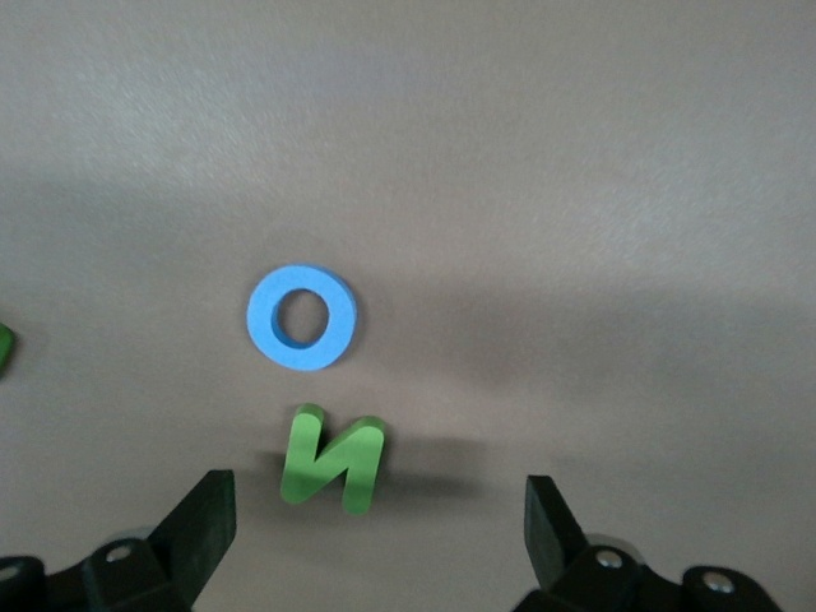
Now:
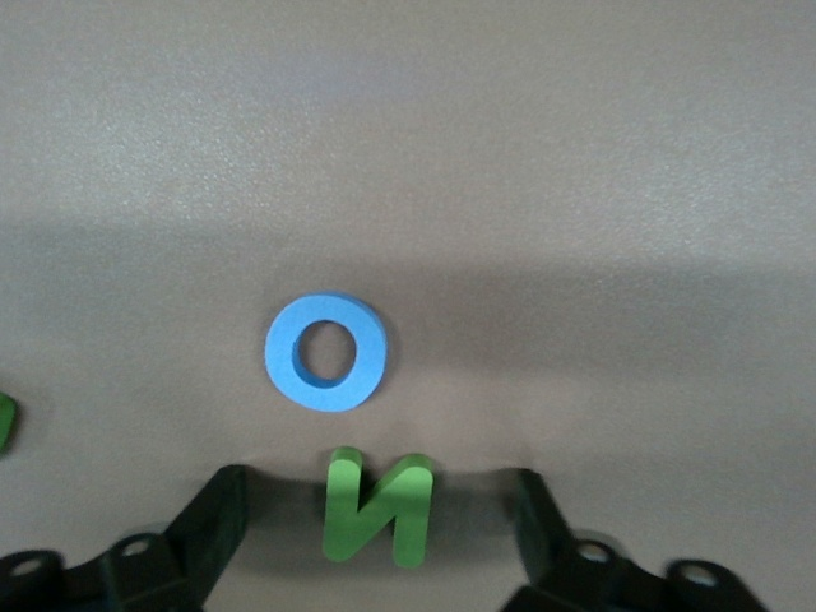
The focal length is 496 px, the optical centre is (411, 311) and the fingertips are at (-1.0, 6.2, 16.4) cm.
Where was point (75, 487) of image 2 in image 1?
[61, 416]
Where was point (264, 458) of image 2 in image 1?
[237, 406]
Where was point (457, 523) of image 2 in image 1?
[402, 481]
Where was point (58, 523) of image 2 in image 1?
[41, 447]
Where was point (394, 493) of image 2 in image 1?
[348, 448]
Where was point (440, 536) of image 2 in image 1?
[386, 490]
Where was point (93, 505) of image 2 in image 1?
[76, 434]
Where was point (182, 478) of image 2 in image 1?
[160, 418]
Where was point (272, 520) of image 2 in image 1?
[238, 464]
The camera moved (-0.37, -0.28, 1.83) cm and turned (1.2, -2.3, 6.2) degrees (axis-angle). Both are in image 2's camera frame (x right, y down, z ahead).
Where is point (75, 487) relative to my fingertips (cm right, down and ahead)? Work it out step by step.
In image 1: (61, 416)
Lens distortion: small
With the camera's turn undone = (61, 416) rotated by (-1.2, 2.3, -6.2) degrees = (102, 459)
Parallax in y = 459 - 487 = -28 px
Pixels from centre = 459 - 311 = 148 px
Depth = (focal length * move down - pixels from centre * move ahead) / parallax = (496 * (-0.28) - 148 * 1.83) / (-28) = (-138.88 - 270.84) / (-28) = -409.72 / (-28) = 14.6 cm
Right of the camera ≈ -10.0 cm
Down from the camera ≈ 5.3 cm
Offset = (right, down, depth) - fingertips = (-10.0, 5.3, 14.6) - (-1.0, 6.2, 16.4) = (-9.0, -0.9, -1.8) cm
Between the fingers? no
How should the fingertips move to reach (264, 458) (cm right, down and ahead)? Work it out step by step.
In image 1: (237, 406)
Lens distortion: small
With the camera's turn undone = (237, 406) rotated by (-1.2, 2.3, -6.2) degrees = (270, 433)
Parallax in y = 433 - 458 = -25 px
Pixels from centre = 433 - 311 = 122 px
Depth = (focal length * move down - pixels from centre * move ahead) / parallax = (496 * (-0.28) - 122 * 1.83) / (-25) = (-138.88 - 223.26) / (-25) = -362.14 / (-25) = 14.5 cm
Right of the camera = (x - centre x) * depth / focal length = (264 - 411) * 14.5 / 496 = -4.3 cm
Down from the camera = (y - centre y) * depth / focal length = (458 - 311) * 14.5 / 496 = 4.3 cm
Offset = (right, down, depth) - fingertips = (-4.3, 4.3, 14.5) - (-1.0, 6.2, 16.4) = (-3.3, -1.9, -1.9) cm
Between the fingers? no
